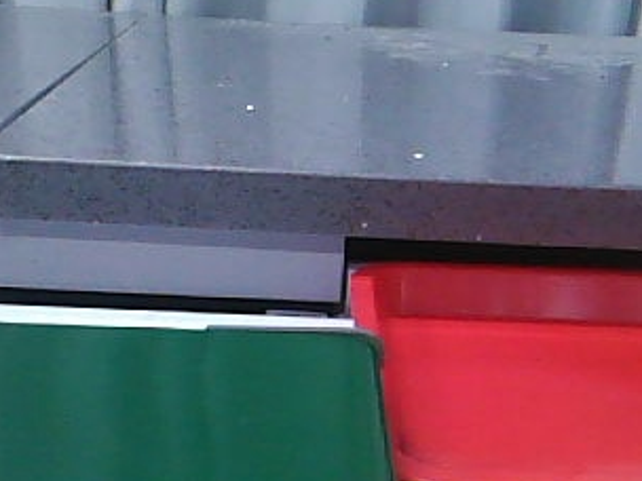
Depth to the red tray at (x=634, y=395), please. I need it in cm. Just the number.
56.2
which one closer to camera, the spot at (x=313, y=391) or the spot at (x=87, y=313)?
spot at (x=313, y=391)
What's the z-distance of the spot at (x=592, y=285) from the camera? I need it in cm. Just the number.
63.7
